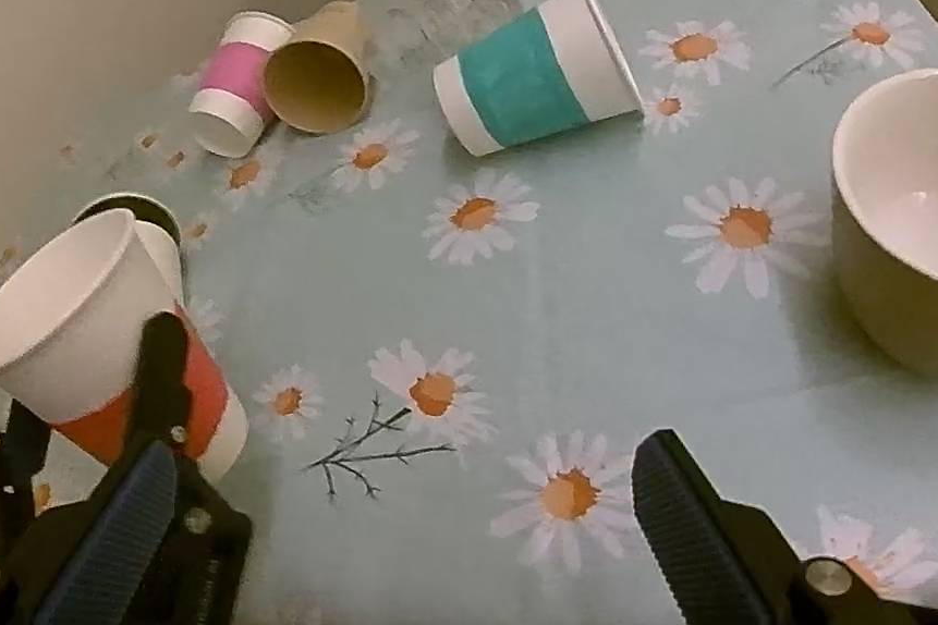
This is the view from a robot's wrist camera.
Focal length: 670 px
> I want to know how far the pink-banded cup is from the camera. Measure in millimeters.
About 445 mm.
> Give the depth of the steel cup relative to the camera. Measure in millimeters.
Not found.
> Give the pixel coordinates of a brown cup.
(320, 80)
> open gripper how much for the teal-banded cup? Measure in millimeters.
About 60 mm.
